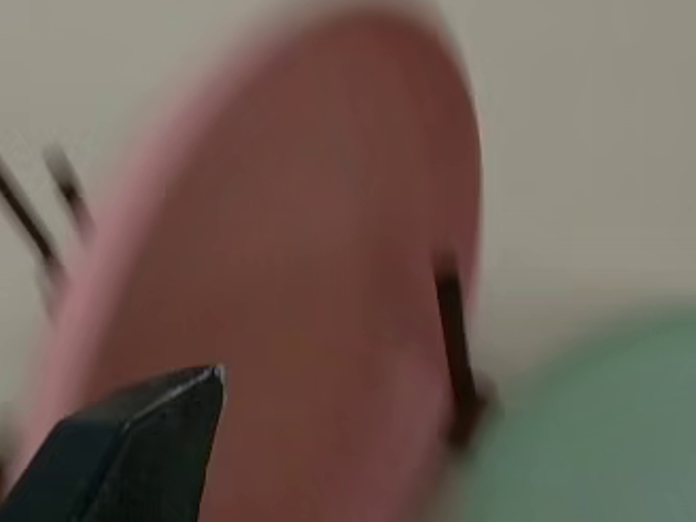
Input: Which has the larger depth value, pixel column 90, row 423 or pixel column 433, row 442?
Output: pixel column 433, row 442
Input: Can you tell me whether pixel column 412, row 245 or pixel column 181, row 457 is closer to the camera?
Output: pixel column 181, row 457
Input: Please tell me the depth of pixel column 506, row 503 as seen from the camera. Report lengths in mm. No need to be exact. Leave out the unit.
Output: 296
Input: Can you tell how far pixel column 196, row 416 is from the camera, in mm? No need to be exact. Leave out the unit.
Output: 97
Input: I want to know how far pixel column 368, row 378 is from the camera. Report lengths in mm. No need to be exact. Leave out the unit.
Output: 270
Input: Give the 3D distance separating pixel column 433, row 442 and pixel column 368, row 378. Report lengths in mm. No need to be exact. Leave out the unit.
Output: 53
